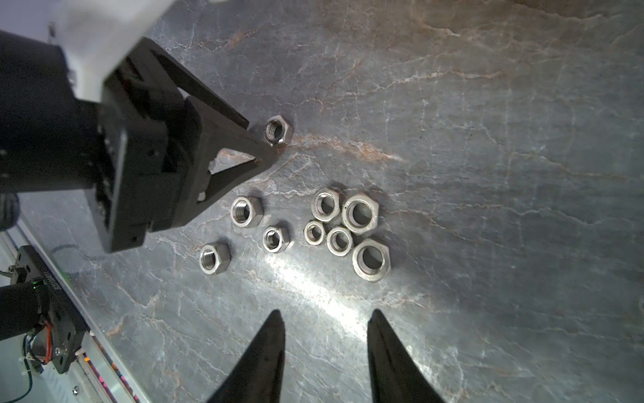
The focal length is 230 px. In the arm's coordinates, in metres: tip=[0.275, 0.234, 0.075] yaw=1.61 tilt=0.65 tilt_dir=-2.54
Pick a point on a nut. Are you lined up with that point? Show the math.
Nut: pixel (372, 263)
Going straight down, the gripper lands at: (358, 284)
Gap right in the image ≈ 0.010 m
Gap up in the image ≈ 0.015 m
Image right, in the arm's axes = (cos(yaw), sin(yaw)) = (cos(1.61), sin(1.61)) = (-0.039, 0.999)
Image up, in the arm's axes = (-sin(yaw), cos(yaw)) = (-0.999, -0.039)
Move = gap right * image right + gap up * image up = 0.010 * (-0.039, 0.999) + 0.015 * (-0.999, -0.039) = (-0.015, 0.009) m
Target = tip + move = (0.275, 0.234) + (-0.015, 0.009) = (0.260, 0.243) m
Distance to move = sqrt((-0.015)^2 + 0.009^2) = 0.017 m
Lined up (within 0.02 m)? 0.017 < 0.02, so yes
